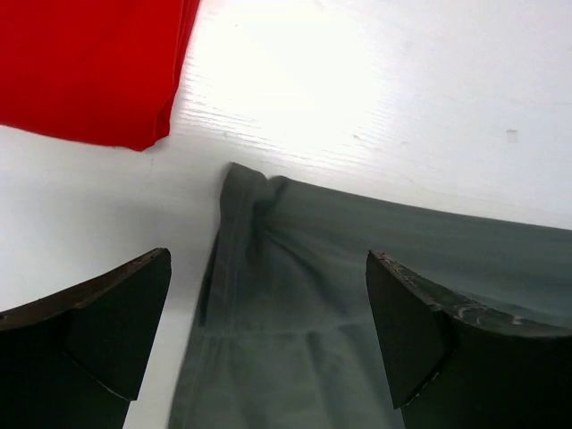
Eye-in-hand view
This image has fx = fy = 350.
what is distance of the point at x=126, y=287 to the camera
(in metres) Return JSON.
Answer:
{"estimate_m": 0.108}
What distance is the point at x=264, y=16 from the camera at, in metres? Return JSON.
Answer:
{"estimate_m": 0.219}
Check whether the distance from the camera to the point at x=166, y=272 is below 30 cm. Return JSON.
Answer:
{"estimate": true}
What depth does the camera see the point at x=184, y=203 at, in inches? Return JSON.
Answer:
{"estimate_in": 9.5}
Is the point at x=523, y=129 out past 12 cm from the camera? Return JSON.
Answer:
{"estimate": true}
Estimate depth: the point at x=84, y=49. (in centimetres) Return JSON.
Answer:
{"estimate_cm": 17.1}
